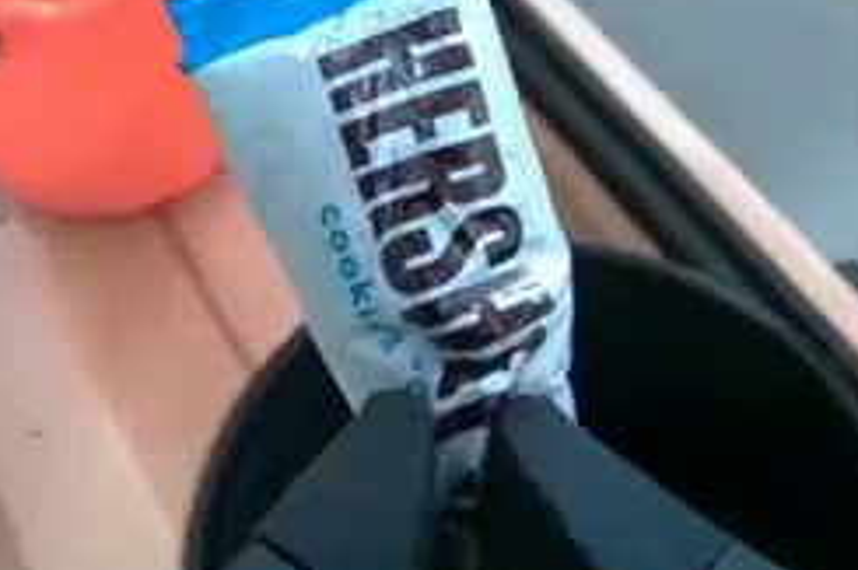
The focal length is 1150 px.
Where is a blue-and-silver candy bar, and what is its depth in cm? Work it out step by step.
Pixel: (407, 134)
Opposite edges: (263, 229), (531, 135)
Apparent size = √((531 − 263)² + (229 − 135)²) = 284 px
Actual size ≈ 2.5 cm
Distance from the camera = focal length × actual size ÷ apparent size = 1150 × 2.5 ÷ 284 = 10.1 cm
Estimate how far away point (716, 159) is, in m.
0.39
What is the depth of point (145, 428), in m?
0.38
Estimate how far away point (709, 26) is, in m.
1.50
